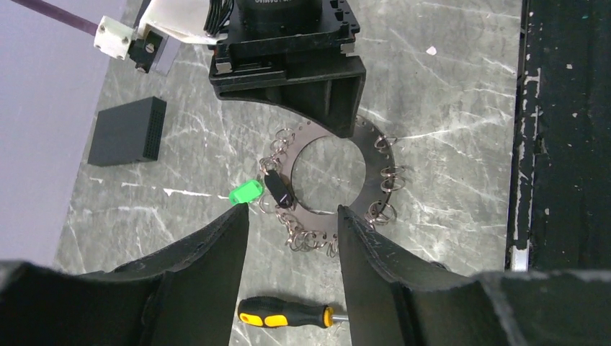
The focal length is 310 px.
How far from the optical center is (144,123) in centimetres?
48.0

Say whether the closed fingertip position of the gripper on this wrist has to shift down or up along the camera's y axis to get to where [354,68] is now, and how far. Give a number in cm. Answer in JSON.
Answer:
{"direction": "up", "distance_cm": 8.7}

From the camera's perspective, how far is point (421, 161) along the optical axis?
0.288 m

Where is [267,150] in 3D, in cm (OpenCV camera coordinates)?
(-4.5, -3.0, 38.0)

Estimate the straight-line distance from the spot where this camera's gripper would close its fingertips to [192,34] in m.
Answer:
0.140

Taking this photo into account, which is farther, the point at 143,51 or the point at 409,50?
the point at 409,50

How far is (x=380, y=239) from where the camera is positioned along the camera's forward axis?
0.100 metres

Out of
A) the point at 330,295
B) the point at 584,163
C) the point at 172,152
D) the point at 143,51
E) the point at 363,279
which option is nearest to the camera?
the point at 363,279

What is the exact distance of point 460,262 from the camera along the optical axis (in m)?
0.255

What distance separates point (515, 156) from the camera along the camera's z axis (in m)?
0.252

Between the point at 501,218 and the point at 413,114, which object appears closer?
the point at 501,218

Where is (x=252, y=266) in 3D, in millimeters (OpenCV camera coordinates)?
(-60, 104, 355)

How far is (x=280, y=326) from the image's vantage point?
0.321 meters

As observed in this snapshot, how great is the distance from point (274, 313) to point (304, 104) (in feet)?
0.655

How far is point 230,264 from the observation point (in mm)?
112

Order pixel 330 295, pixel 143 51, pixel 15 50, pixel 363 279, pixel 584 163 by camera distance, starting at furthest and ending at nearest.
pixel 15 50, pixel 330 295, pixel 584 163, pixel 143 51, pixel 363 279

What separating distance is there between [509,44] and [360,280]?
28.9cm

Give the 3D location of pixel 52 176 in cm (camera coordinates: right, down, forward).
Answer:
(-46.8, 0.4, 57.1)

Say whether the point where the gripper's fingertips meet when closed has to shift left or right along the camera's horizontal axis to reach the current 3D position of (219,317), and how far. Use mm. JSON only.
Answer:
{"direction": "left", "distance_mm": 21}

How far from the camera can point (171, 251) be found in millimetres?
89

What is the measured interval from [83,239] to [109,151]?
16.6 centimetres

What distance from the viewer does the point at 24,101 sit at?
529 mm

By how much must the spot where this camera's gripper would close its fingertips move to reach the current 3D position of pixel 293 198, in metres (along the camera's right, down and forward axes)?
(-0.006, 0.008, 0.191)

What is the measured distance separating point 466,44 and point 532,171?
0.433ft

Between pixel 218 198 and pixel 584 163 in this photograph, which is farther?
pixel 218 198

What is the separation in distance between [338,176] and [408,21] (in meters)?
0.180

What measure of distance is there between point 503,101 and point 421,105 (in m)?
0.067
